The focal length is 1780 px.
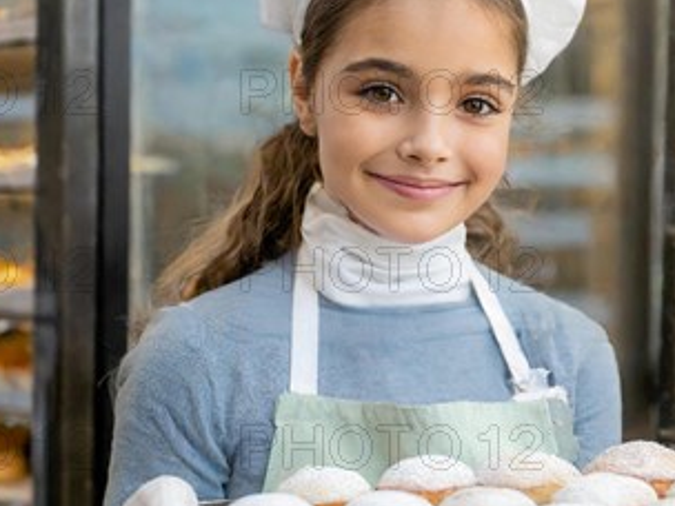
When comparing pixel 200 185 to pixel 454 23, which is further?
pixel 200 185

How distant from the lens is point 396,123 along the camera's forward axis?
2.10m

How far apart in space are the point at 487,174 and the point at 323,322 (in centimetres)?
29

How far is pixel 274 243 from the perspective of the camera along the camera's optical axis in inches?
95.6

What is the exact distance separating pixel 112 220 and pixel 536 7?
1186mm

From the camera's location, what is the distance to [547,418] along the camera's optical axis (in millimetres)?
2216

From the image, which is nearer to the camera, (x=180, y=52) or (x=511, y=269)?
(x=511, y=269)

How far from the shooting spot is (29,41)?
11.1 feet

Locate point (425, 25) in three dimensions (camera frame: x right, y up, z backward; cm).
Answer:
(10, 27, -212)

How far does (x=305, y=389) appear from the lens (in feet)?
7.13

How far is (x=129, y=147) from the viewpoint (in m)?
3.29

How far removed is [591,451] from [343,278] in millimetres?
407

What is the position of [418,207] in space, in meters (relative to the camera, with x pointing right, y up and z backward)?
(0.10, 0.05, -2.13)

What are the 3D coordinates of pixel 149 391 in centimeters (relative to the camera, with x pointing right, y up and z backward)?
(-22, -16, -211)

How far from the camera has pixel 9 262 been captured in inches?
149

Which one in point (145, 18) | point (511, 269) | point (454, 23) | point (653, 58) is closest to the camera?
point (454, 23)

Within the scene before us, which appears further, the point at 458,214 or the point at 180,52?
the point at 180,52

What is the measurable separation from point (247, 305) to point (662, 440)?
980 mm

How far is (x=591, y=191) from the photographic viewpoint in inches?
172

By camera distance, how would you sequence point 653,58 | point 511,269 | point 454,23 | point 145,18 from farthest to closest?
point 653,58 > point 145,18 > point 511,269 > point 454,23

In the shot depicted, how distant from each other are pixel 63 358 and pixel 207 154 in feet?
2.83

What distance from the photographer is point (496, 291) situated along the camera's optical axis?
238 cm

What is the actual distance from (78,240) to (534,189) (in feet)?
4.42
